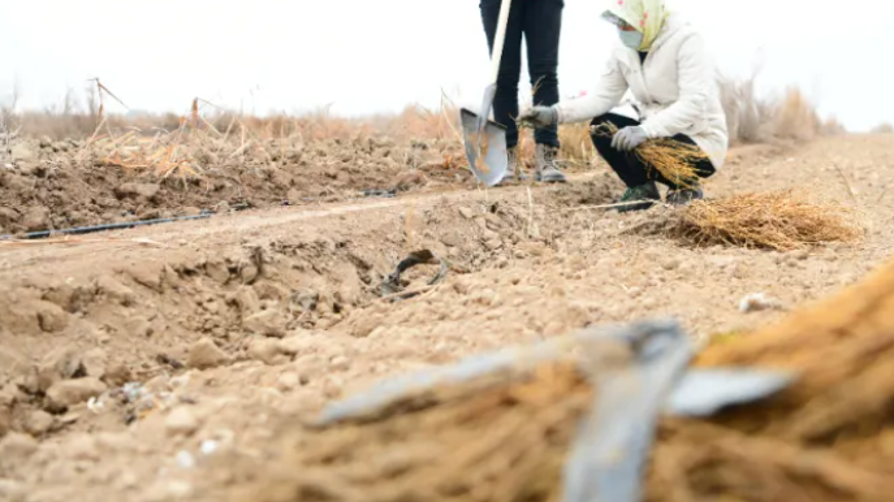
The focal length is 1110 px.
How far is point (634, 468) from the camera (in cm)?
174.7
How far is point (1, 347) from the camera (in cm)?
285.0
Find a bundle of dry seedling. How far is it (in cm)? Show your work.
Location: (758, 221)
Endpoints: (647, 221), (860, 221)
Size in pixels = 860 - 647 = 213 px
Actual size ≈ 77.6 cm
Depth = focal length * actual size / size in pixels = 1110 * 77.6 / 213 = 404.4 cm
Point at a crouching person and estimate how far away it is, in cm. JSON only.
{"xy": [656, 98], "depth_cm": 469.8}
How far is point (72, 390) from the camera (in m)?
2.75
